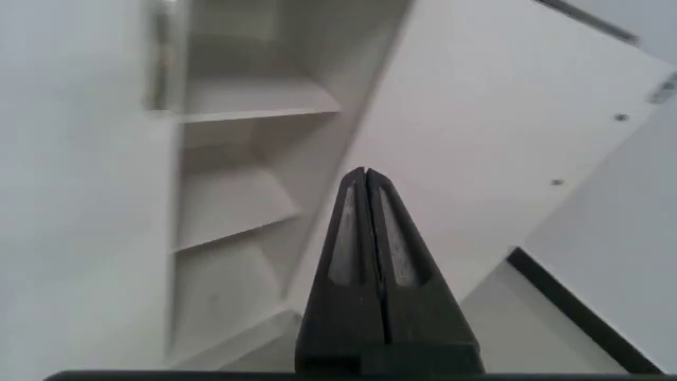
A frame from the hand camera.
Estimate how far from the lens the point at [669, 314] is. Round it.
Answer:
approx. 83 centimetres
